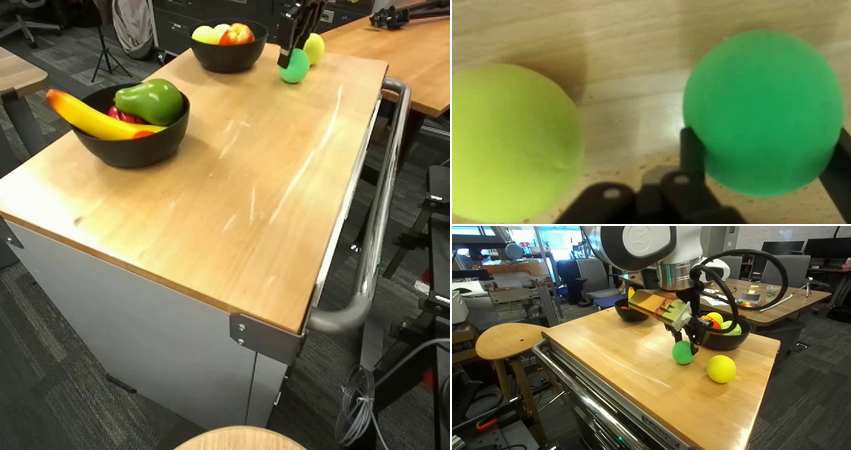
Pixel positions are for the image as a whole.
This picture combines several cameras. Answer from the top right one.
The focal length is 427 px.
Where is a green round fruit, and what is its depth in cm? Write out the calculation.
Position in the image: (763, 103)
Edges: (702, 143), (837, 79)
Size in pixels = √((837 - 702)² + (143 - 79)²) = 149 px
Real size ≈ 5.0 cm
Distance from the camera = focal length · real size / size in pixels = 427 · 5.0 / 149 = 14.3 cm
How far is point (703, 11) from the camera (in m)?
0.17
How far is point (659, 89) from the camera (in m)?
0.19
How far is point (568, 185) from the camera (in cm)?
17.1
